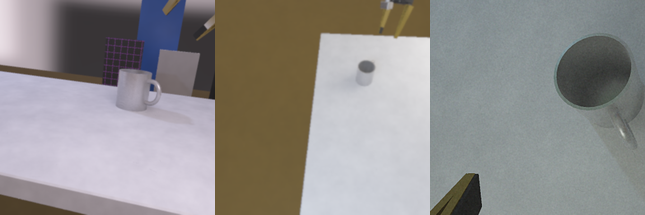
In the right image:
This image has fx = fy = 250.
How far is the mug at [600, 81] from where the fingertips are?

~8.8 in

